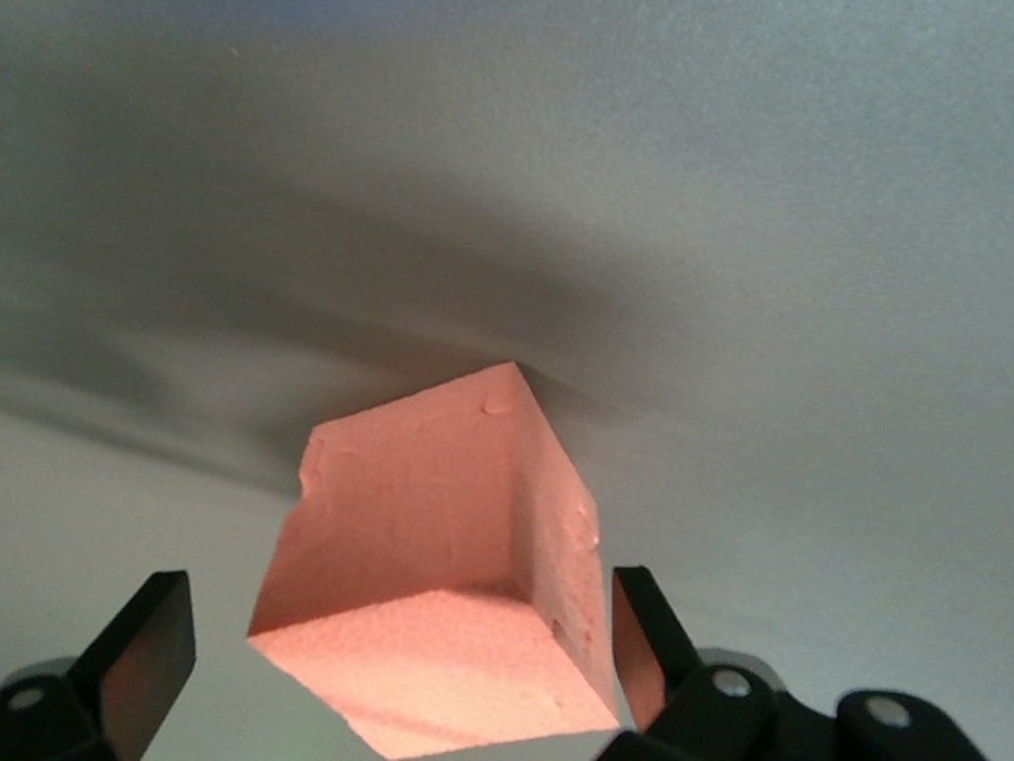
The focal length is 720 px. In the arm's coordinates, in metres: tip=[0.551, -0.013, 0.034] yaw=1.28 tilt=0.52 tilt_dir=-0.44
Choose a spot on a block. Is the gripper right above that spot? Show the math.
Block: pixel (432, 599)
Spot straight below the gripper: (403, 581)
Offset right in the picture ≈ 0.009 m
Offset up in the picture ≈ 0.028 m (as if seen from straight overhead; perspective puts the point's pixel below the landing spot)
Picture right, in the arm's axes = (cos(yaw), sin(yaw)) = (cos(1.28), sin(1.28)) = (0.287, 0.958)
Picture up, in the arm's axes = (-sin(yaw), cos(yaw)) = (-0.958, 0.287)
Move = offset right · picture right + offset up · picture up = 0.009 · (0.287, 0.958) + 0.028 · (-0.958, 0.287) = (-0.024, 0.017) m
New position = tip + move = (0.551, -0.013) + (-0.024, 0.017) = (0.527, 0.004) m
Length of the move = √((-0.024)² + 0.017²) = 0.029 m
Lined up (within 0.02 m)? 0.029 ≥ 0.02, so no
